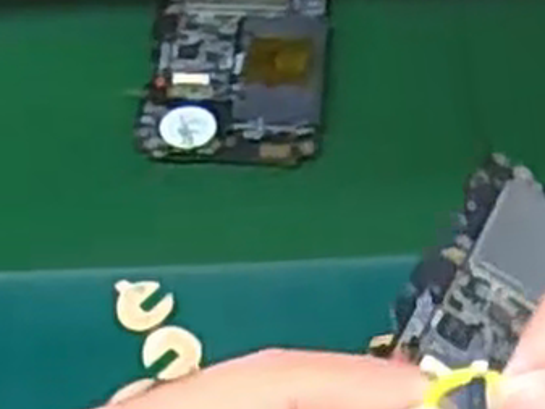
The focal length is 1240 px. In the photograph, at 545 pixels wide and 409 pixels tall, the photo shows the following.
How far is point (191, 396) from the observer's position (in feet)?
0.731

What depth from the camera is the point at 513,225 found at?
0.310m

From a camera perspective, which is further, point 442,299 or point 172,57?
point 172,57

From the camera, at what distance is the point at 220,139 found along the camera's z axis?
448mm

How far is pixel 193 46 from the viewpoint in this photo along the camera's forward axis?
0.476m

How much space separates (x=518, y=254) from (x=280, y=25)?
20.1 cm

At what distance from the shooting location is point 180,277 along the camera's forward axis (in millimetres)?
394

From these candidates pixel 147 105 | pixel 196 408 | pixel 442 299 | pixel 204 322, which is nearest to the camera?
pixel 196 408

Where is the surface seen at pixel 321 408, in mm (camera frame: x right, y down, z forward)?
(9, 37, 229)

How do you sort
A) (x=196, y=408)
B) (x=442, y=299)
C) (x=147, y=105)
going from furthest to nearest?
(x=147, y=105), (x=442, y=299), (x=196, y=408)

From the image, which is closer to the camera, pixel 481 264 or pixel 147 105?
pixel 481 264

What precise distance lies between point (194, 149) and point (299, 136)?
0.038 m

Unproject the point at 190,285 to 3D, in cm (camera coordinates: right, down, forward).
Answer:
(-2.6, 2.5, 39.2)

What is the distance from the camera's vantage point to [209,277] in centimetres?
39.1

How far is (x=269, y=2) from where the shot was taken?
48.9cm

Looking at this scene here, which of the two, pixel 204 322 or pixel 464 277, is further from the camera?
pixel 204 322

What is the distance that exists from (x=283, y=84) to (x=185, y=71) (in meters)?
0.038

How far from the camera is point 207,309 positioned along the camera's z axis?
387mm

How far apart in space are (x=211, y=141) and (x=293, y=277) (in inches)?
3.06

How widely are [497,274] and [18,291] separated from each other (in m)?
0.167

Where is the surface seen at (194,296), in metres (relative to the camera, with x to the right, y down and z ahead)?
(-0.024, 0.029, 0.389)

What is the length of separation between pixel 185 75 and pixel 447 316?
0.215 m

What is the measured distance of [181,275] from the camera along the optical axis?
39.4 centimetres
